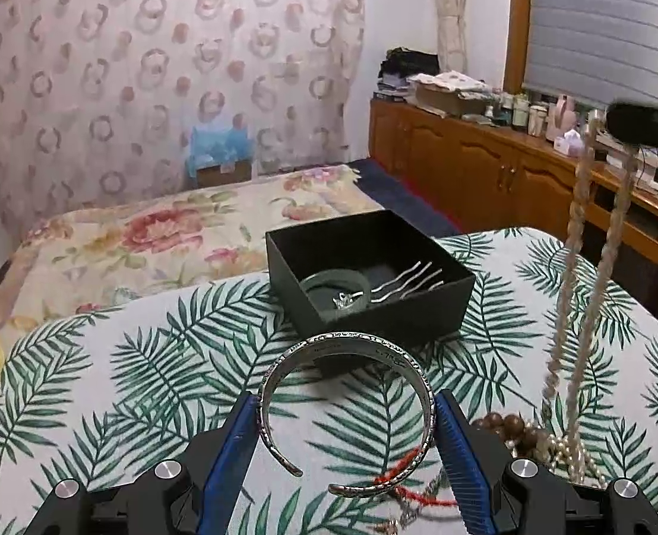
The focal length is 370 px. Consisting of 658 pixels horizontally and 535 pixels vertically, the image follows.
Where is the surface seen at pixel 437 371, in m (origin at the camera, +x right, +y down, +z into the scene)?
(0.081, 0.077, 0.256)

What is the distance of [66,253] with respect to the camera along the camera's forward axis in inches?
36.30

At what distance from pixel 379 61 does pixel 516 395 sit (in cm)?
233.1

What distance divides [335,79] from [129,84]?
1.18 metres

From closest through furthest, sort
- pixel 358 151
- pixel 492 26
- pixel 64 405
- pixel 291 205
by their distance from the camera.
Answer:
1. pixel 64 405
2. pixel 291 205
3. pixel 492 26
4. pixel 358 151

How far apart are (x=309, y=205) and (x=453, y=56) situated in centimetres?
145.4

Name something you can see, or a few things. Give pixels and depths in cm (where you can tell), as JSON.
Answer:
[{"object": "red cord bracelet", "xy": [430, 502]}, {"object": "black open box", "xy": [372, 276]}, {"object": "wooden cabinet", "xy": [496, 163], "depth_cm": 144.3}, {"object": "silver cuff bracelet", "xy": [338, 347]}, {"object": "floral bed", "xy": [180, 234], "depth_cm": 104.4}, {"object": "silver hair comb", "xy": [410, 282], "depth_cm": 32.1}]

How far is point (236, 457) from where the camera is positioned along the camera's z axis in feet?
0.29

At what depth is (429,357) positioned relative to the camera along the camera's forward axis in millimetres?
267

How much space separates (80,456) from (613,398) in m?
0.41

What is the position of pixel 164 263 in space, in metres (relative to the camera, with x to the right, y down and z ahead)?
(-0.436, -0.017, 0.904)

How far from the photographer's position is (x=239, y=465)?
3.57 inches

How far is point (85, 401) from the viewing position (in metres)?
0.22

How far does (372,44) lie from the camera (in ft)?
6.51

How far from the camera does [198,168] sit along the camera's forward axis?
5.980ft

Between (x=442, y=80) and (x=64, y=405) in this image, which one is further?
(x=442, y=80)

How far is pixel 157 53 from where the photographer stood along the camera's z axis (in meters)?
1.53

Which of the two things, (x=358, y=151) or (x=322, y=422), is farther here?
(x=358, y=151)
